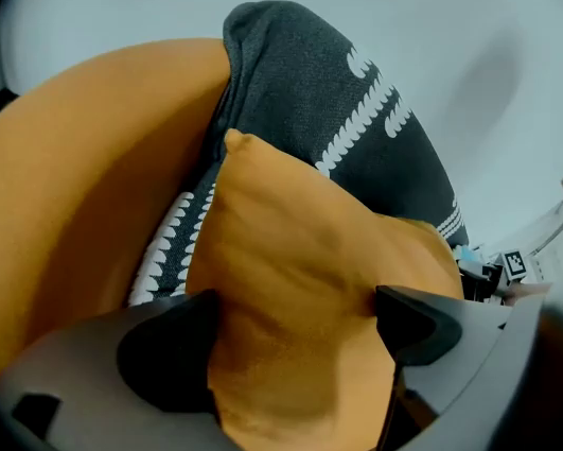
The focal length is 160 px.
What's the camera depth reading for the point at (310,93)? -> Approximately 19.7 centimetres
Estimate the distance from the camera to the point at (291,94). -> Approximately 19.8 centimetres
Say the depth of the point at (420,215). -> Approximately 40.3 centimetres
